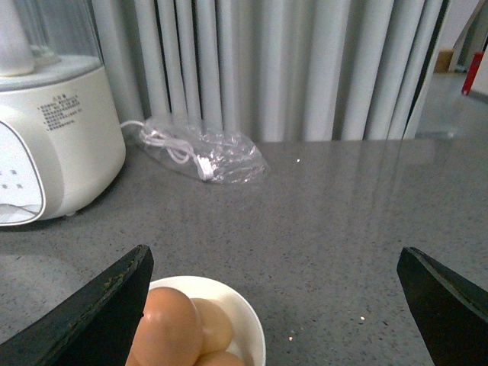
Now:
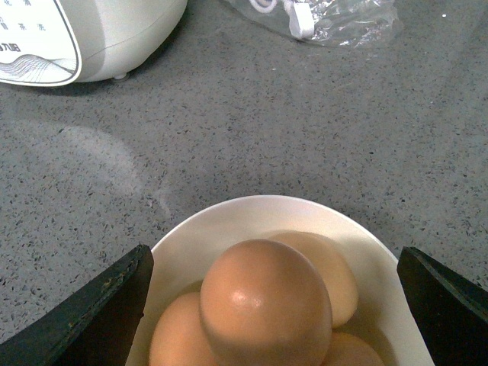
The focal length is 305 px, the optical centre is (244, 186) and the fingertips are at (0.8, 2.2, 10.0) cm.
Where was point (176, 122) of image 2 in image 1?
[115, 243]
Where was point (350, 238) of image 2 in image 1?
[227, 298]
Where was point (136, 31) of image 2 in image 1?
[88, 182]
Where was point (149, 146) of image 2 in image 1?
[94, 261]
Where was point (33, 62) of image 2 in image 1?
[4, 209]
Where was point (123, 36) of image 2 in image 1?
[77, 186]
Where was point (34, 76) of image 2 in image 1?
[2, 218]
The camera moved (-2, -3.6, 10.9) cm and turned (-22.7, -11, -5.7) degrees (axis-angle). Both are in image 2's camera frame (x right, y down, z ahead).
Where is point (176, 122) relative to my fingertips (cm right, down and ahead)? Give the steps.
In image 1: (115, 243)
Lens distortion: small
Without the rotation = (115, 243) rotated by (22.7, 11, 5.7) degrees = (180, 111)
Parallax in y = 111 - 122 = -11 px
Pixels from centre = 111 - 186 = -75 px
Depth = (focal length · move down - pixels from centre · move ahead) / parallax = (305 · (-3.6) - (-75) · 10.9) / (-11) = (-1098 - (-817.5)) / (-11) = -280.5 / (-11) = 25.5 cm
Right of the camera = (x - centre x) · depth / focal length = (176 - 244) · 25.5 / 305 = -5.7 cm
Down from the camera = (y - centre y) · depth / focal length = (122 - 186) · 25.5 / 305 = -5.4 cm
Offset = (right, down, depth) - fingertips = (-5.7, -5.4, 25.5) - (0.8, 2.2, 10.0) = (-6.5, -7.6, 15.5) cm
Would the fingertips close on that exact spot? no
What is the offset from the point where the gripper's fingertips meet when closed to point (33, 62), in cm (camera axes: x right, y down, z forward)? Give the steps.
In image 1: (4, 209)
Lens distortion: small
Without the rotation = (4, 209) rotated by (22.7, 11, 5.7) degrees = (81, 69)
Parallax in x = 81 - 33 = 48 px
Pixels from centre = 81 - 244 = -163 px
Depth = (focal length · move right - pixels from centre · move ahead) / parallax = (305 · (-2) - (-163) · 10.9) / 48 = (-610 - (-1776.7)) / 48 = 1166.7 / 48 = 24.3 cm
Right of the camera ≈ -17.1 cm
Down from the camera ≈ -10.1 cm
Offset = (right, down, depth) - fingertips = (-17.1, -10.1, 24.3) - (0.8, 2.2, 10.0) = (-17.9, -12.3, 14.3) cm
Would the fingertips close on that exact spot? no
